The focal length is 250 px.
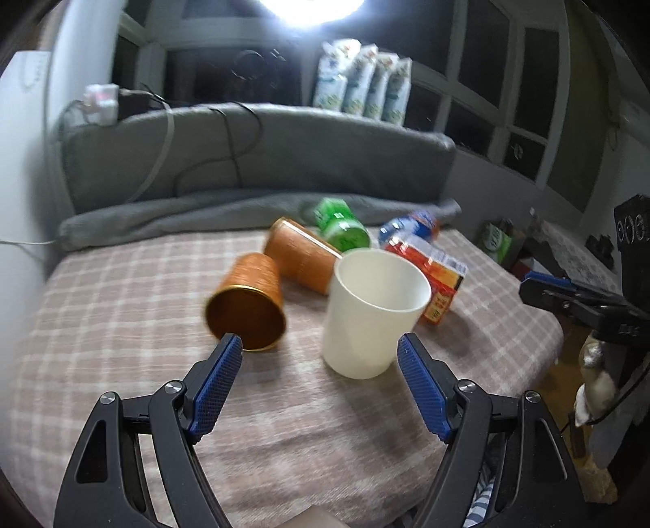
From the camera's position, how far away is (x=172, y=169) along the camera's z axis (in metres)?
0.331

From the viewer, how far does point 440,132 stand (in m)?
1.261

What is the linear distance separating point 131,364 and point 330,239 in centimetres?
27.0

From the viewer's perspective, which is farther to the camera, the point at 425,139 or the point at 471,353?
the point at 425,139

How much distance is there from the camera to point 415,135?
445 millimetres

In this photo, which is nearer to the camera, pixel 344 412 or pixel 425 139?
pixel 344 412

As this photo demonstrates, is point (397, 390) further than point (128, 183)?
No

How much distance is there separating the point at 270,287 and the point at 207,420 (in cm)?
14.2

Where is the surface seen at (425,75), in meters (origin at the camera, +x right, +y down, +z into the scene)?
(0.593, -1.102, 0.999)

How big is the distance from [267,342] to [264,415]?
69 millimetres

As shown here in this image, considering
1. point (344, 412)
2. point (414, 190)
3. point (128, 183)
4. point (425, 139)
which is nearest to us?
point (344, 412)

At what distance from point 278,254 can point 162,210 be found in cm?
22.8

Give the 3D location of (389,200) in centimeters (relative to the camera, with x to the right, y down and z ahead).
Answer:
(15.2, -15.4, 52.1)

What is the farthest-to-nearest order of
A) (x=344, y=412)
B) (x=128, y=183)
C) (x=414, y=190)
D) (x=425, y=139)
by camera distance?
(x=414, y=190) > (x=425, y=139) > (x=128, y=183) > (x=344, y=412)

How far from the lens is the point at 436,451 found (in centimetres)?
15.1

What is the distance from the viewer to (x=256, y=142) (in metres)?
0.359

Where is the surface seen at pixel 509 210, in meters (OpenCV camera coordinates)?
(0.704, -0.223, 0.716)

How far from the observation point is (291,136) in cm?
37.3

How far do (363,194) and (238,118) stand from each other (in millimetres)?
285

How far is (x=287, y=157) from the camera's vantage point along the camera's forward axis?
1.292 feet

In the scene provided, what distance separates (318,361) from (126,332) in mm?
201

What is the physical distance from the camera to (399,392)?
199mm

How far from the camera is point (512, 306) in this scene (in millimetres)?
322
